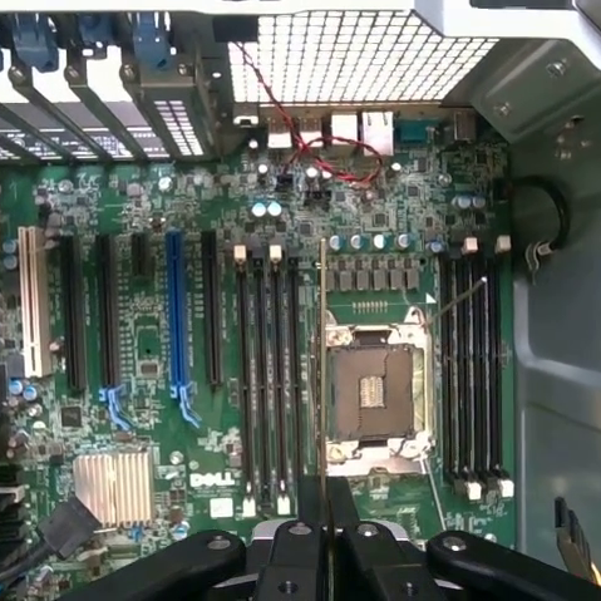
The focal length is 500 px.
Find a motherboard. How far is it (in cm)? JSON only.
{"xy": [157, 331], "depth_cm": 30.0}
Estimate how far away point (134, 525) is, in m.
0.299
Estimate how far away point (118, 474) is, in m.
0.294
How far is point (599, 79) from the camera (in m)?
0.178
